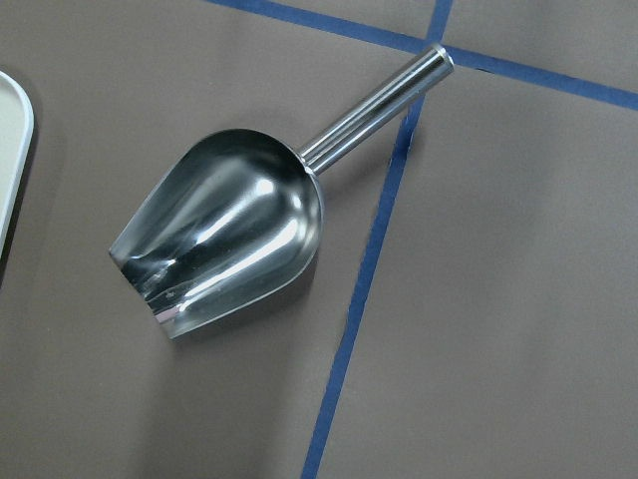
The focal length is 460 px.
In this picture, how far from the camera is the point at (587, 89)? 29.0 cm
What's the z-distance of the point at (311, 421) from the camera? 30.9 cm
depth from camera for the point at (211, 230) 28.4 cm
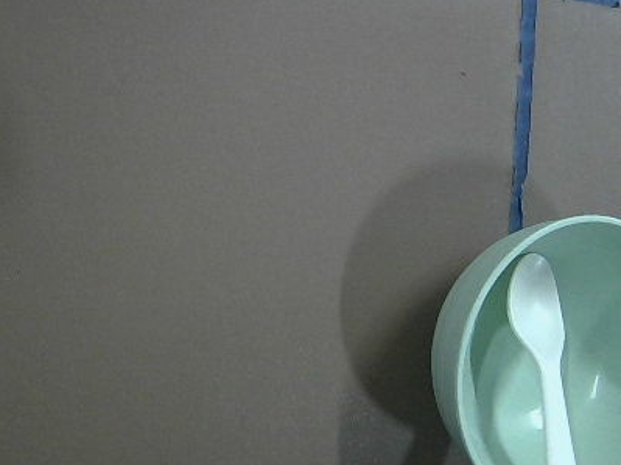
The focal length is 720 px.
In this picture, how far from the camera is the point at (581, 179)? 38.1 cm
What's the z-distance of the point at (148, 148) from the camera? 29.3 cm
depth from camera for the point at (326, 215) 32.6 cm
